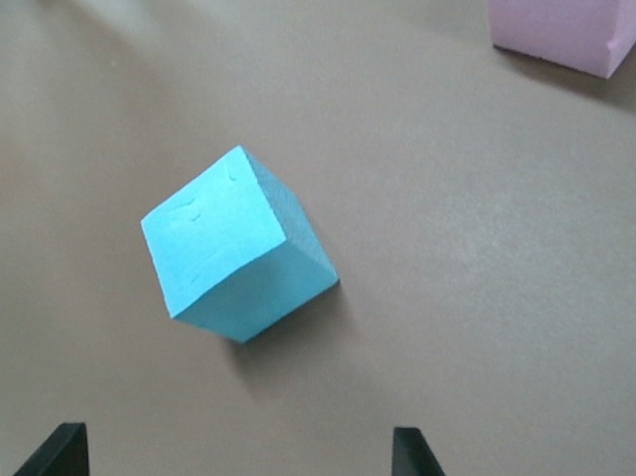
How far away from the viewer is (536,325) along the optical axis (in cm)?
22.2

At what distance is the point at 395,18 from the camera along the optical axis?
12.19 inches

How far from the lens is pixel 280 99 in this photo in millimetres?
324

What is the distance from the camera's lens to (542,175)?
24.3 cm

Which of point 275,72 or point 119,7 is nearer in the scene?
point 275,72

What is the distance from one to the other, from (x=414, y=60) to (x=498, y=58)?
0.145 ft

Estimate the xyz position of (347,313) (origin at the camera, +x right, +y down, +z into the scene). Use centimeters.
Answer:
(1.4, 3.7, 25.7)

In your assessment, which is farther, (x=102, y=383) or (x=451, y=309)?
(x=102, y=383)

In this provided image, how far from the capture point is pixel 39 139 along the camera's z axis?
1.365ft

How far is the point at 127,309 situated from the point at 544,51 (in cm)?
27.0

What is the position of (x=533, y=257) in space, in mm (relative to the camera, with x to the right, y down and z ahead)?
(93, 9, 232)

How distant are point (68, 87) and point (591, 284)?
0.408m

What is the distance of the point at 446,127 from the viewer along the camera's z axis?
0.272 m

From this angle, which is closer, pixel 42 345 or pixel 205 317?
pixel 205 317

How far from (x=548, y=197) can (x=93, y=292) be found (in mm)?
273

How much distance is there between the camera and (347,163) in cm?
28.8

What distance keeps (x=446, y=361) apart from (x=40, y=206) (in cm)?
32.1

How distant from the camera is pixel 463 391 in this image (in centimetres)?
22.3

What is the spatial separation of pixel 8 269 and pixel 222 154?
0.645ft

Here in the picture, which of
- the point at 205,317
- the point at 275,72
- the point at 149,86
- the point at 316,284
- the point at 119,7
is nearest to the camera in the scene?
the point at 205,317

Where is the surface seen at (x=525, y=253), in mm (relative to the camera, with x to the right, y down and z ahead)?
(91, 7, 234)

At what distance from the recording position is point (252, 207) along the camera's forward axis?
22.7 centimetres

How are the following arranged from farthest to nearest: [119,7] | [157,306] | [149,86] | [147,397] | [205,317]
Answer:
[119,7] > [149,86] > [157,306] > [147,397] > [205,317]
